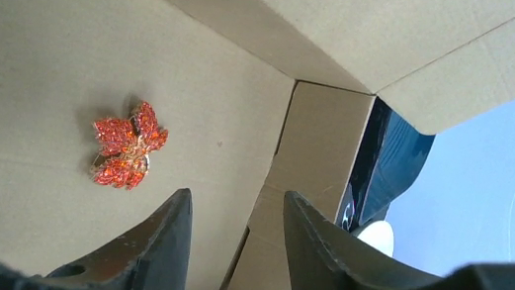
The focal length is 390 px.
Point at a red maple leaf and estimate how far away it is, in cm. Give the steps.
Position in the image: (128, 141)
Edge pixels: (130, 117), (130, 188)
Apparent size = 188 − 117 = 71 px
Actual size ≈ 3.7 cm
Distance = focal length × actual size ÷ apparent size = 390 × 3.7 ÷ 71 = 20.3 cm
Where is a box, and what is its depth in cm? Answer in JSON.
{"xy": [260, 24], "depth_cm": 18.7}
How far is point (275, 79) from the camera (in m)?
0.276
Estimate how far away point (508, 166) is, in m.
0.503
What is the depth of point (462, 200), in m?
0.535
